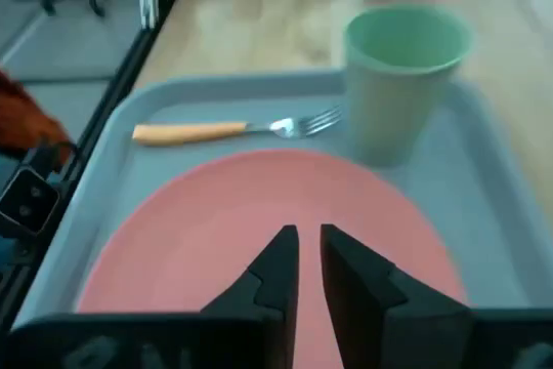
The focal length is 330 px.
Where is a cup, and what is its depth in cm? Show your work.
Position in the image: (408, 40)
Opposite edges: (345, 53), (435, 104)
Size in pixels = √((435 − 345)² + (104 − 53)²) = 103 px
Actual size ≈ 7.0 cm
Distance = focal length × actual size / size in pixels = 330 × 7.0 / 103 = 22.4 cm
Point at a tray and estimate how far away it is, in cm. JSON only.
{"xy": [460, 178], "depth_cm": 27.5}
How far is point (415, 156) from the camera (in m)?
0.291
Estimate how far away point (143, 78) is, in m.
0.381
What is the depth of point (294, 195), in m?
0.262
